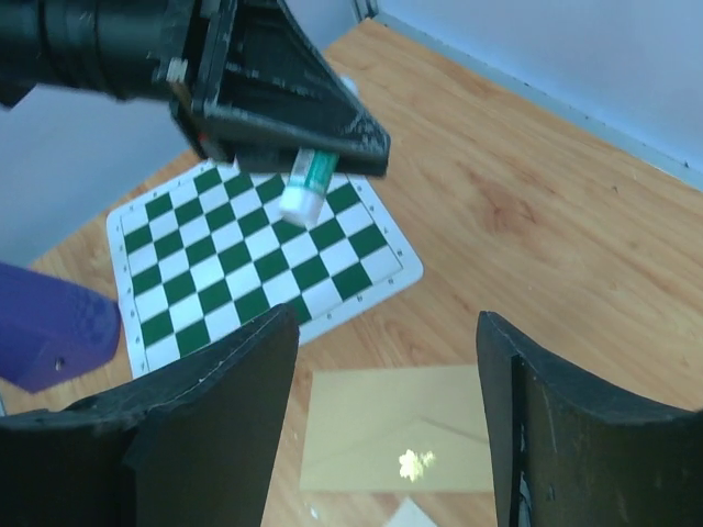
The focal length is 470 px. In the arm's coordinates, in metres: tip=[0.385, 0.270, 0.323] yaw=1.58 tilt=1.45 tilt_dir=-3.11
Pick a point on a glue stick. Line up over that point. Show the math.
Glue stick: pixel (313, 167)
Where the gripper would land: (461, 471)
Gap right in the picture ~ -0.041 m
Gap up in the picture ~ 0.091 m
Picture right, in the arm's axes = (cos(yaw), sin(yaw)) = (cos(1.58), sin(1.58)) = (-0.009, 1.000)
Picture up, in the arm's axes = (-sin(yaw), cos(yaw)) = (-1.000, -0.009)
Move = gap right * picture right + gap up * picture up = -0.041 * (-0.009, 1.000) + 0.091 * (-1.000, -0.009) = (-0.091, -0.042) m
New position = tip + move = (0.385, 0.270) + (-0.091, -0.042) = (0.294, 0.228) m
Length of the move = sqrt((-0.091)**2 + (-0.042)**2) = 0.100 m
Already lined up (within 0.02 m)? 0.100 >= 0.02, so no
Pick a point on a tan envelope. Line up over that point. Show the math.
Tan envelope: pixel (397, 439)
Where the gripper would land: (461, 471)
Gap right in the picture ~ -0.057 m
Gap up in the picture ~ 0.028 m
Picture right, in the arm's axes = (cos(yaw), sin(yaw)) = (cos(1.58), sin(1.58)) = (-0.009, 1.000)
Picture up, in the arm's axes = (-sin(yaw), cos(yaw)) = (-1.000, -0.009)
Move = gap right * picture right + gap up * picture up = -0.057 * (-0.009, 1.000) + 0.028 * (-1.000, -0.009) = (-0.027, -0.057) m
New position = tip + move = (0.385, 0.270) + (-0.027, -0.057) = (0.358, 0.213) m
Length of the move = sqrt((-0.027)**2 + (-0.057)**2) = 0.063 m
Already lined up (within 0.02 m)? 0.063 >= 0.02, so no
